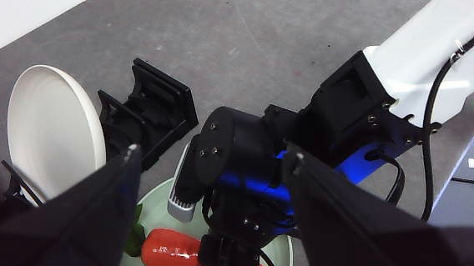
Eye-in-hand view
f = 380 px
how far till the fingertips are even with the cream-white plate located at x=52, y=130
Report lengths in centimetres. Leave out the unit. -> 32.7
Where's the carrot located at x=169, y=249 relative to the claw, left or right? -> left
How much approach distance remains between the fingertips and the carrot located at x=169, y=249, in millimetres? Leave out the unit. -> 188
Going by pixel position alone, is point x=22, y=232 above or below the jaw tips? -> below
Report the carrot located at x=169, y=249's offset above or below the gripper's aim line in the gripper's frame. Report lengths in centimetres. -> 22.6 down
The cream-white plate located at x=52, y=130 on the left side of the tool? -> yes
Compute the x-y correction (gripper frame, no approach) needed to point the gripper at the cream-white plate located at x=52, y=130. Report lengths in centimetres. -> 20.9 to the left, 16.3 down
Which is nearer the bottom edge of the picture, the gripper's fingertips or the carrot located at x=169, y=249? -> the carrot located at x=169, y=249
